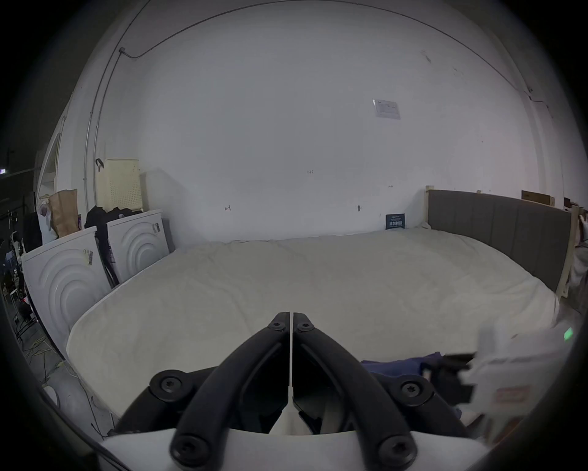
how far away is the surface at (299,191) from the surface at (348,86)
Roughly 37.2 inches.
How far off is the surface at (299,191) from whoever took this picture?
Roughly 47.3 inches.
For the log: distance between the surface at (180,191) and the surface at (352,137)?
Roughly 55.9 inches.
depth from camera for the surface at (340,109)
Roughly 40.6 inches.
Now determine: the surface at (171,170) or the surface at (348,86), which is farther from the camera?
The surface at (171,170).
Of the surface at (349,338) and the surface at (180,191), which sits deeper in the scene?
The surface at (180,191).
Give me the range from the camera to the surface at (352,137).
Roughly 42.7 inches.
